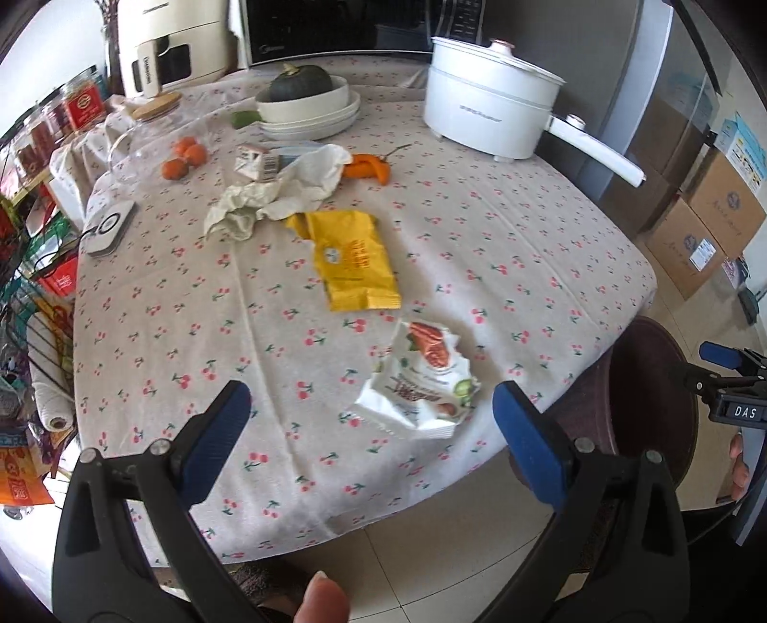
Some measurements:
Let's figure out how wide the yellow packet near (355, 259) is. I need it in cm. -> 6.6 cm
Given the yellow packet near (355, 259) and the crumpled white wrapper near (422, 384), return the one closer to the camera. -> The crumpled white wrapper is closer to the camera.
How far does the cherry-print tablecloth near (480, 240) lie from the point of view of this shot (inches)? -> Estimated at 11.2 in.
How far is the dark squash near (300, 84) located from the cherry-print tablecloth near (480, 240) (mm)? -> Around 335 mm, point to point.
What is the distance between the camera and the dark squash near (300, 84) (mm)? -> I'd say 334 mm.
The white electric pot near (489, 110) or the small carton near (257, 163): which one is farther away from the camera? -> The white electric pot is the farther one.
